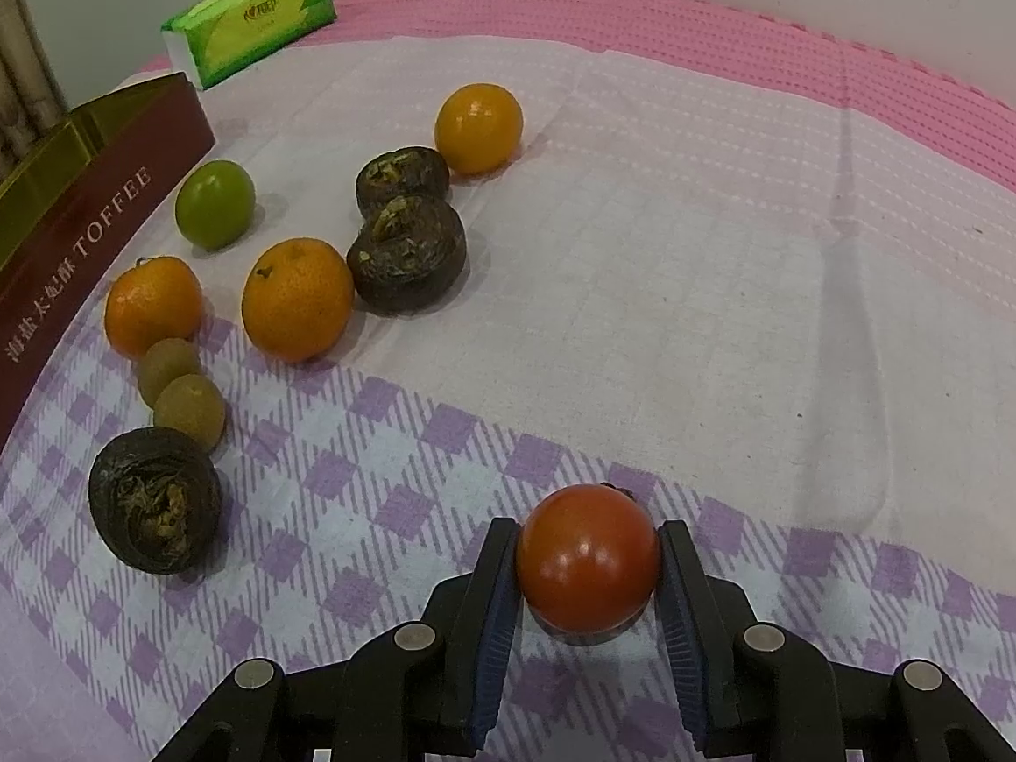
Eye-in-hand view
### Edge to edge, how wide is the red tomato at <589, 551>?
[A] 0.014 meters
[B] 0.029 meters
B

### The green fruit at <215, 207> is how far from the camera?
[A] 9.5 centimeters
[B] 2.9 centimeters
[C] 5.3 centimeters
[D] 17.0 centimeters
D

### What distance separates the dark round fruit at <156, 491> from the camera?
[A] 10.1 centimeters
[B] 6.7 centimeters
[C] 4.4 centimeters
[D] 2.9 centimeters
A

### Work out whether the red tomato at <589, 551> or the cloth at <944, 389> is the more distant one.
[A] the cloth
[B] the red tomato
A

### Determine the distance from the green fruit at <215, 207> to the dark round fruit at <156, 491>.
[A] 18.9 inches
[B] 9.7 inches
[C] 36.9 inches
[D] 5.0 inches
D

